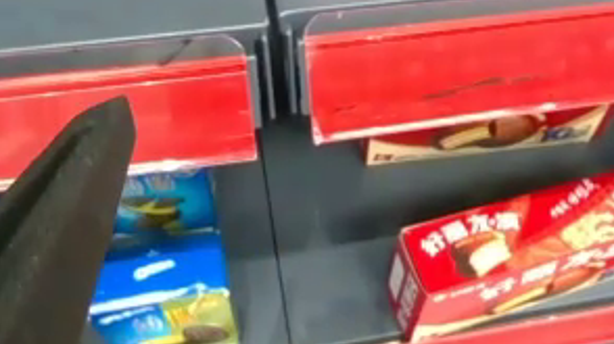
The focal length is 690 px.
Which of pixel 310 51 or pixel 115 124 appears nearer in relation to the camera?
pixel 115 124

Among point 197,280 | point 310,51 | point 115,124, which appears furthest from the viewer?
point 197,280

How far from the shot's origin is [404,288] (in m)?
0.560

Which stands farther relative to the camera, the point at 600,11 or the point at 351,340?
the point at 351,340

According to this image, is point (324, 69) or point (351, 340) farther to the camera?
point (351, 340)

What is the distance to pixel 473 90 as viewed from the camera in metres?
0.251

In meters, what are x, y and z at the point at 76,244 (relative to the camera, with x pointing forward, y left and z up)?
(0.103, 0.033, -0.011)

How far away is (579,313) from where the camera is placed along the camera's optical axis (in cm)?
61.7

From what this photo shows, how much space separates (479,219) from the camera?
1.757ft

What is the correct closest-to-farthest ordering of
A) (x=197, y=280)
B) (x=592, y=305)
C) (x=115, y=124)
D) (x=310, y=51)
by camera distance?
(x=115, y=124) < (x=310, y=51) < (x=197, y=280) < (x=592, y=305)

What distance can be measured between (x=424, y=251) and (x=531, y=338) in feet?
0.581

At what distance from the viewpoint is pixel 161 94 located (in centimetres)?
23.2

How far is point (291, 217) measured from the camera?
0.661 m

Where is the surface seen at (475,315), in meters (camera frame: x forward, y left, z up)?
(0.574, -0.143, -0.122)

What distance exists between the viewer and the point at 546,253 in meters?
0.526

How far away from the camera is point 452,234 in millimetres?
531

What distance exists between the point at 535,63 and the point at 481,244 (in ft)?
0.980

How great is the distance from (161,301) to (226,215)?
18.9 centimetres

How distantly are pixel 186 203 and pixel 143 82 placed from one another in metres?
0.359

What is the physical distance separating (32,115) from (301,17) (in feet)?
0.312

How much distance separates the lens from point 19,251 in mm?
92

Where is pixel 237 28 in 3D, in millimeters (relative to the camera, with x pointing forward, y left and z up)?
(232, 23, 49)

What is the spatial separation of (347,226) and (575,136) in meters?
0.255
